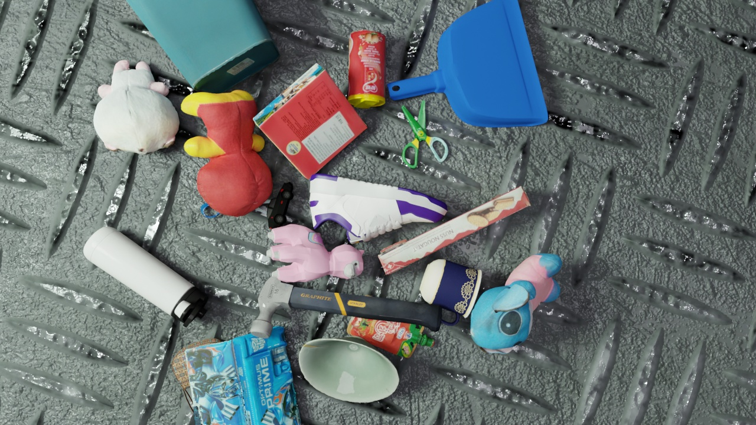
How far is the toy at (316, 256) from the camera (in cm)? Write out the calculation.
Opposite edges: (266, 252), (363, 252)
Actual span across the line of sight ≈ 16.6 cm
Apparent span = 363 − 266 = 97 px
Focal length ≈ 540 px
Depth = focal length × actual span / apparent span = 540 × 16.6 / 97 = 92.4 cm
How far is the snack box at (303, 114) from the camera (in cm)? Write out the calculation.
Opposite edges: (278, 149), (342, 94)
Actual span across the line of sight ≈ 14.5 cm
Apparent span = √((342 − 278)² + (149 − 94)²) = 84 px
Depth = focal length × actual span / apparent span = 540 × 14.5 / 84 = 93.2 cm
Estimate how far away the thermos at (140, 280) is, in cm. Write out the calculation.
Opposite edges: (90, 236), (203, 313)
Actual span across the line of sight ≈ 23.6 cm
Apparent span = √((203 − 90)² + (313 − 236)²) = 137 px
Depth = focal length × actual span / apparent span = 540 × 23.6 / 137 = 93.0 cm
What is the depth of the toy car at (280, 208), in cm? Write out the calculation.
Opposite edges: (285, 182), (275, 227)
Actual span across the line of sight ≈ 8.2 cm
Apparent span = √((285 − 275)² + (227 − 182)²) = 46 px
Depth = focal length × actual span / apparent span = 540 × 8.2 / 46 = 96.3 cm
